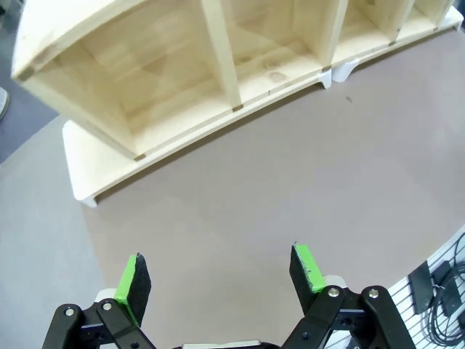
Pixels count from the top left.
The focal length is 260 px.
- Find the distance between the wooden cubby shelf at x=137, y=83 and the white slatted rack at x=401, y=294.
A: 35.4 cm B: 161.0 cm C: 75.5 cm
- C: 75.5 cm
